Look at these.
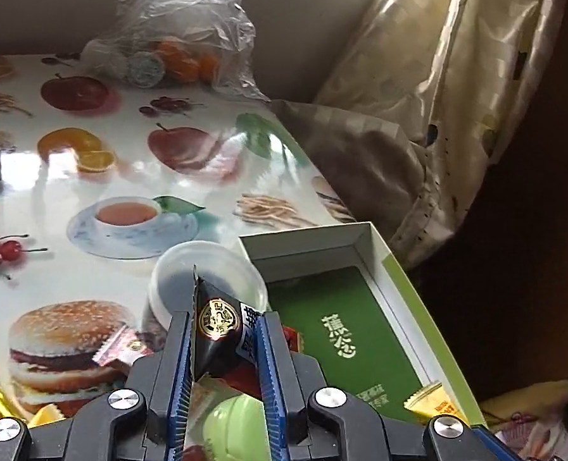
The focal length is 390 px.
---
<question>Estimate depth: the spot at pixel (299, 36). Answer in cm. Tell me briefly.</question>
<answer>66.3 cm or so.</answer>
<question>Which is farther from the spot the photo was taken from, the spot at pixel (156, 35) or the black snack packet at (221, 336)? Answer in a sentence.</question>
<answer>The spot at pixel (156, 35) is farther.</answer>
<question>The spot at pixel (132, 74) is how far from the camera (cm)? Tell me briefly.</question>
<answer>Depth: 42.9 cm.</answer>
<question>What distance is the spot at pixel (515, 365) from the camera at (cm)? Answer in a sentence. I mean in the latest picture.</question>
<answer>That's 85.0 cm.</answer>
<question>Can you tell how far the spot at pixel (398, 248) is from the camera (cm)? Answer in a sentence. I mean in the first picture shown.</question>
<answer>I'd say 68.4 cm.</answer>
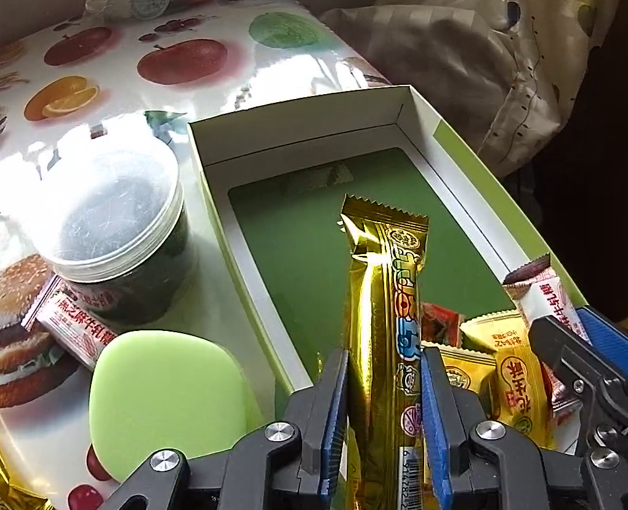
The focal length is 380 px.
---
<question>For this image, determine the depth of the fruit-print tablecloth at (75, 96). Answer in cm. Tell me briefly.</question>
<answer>25.6 cm, roughly.</answer>
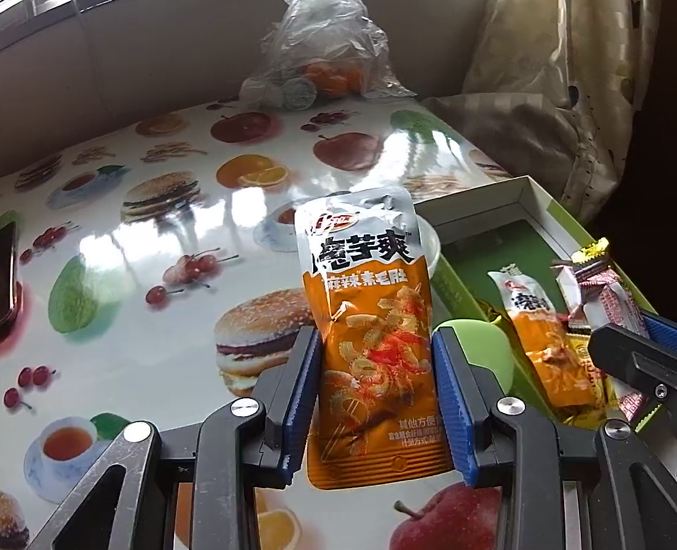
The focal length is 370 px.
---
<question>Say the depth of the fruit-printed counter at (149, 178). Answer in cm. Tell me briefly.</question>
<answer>Looks like 37.4 cm.</answer>
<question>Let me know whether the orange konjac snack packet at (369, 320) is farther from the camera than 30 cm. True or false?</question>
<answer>False.</answer>
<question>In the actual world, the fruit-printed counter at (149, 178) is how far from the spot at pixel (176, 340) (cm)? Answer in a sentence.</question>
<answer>It's about 22.3 cm.</answer>
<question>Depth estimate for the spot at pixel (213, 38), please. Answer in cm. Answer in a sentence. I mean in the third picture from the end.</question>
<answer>It's about 41.1 cm away.</answer>
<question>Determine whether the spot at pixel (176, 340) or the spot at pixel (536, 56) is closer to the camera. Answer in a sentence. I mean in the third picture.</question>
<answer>The spot at pixel (176, 340) is closest.</answer>
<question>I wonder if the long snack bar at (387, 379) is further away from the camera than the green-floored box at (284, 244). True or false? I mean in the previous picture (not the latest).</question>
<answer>False.</answer>
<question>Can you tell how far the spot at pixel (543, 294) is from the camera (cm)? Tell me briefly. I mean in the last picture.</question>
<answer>Around 25.5 cm.</answer>
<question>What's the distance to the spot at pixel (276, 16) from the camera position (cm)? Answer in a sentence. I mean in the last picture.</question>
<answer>I'd say 47.0 cm.</answer>
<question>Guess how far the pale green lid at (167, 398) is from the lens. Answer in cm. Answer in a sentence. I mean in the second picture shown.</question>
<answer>The pale green lid at (167, 398) sits about 9.3 cm away.</answer>
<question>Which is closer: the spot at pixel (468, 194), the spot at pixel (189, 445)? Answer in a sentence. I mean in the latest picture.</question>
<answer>The spot at pixel (189, 445) is in front.</answer>
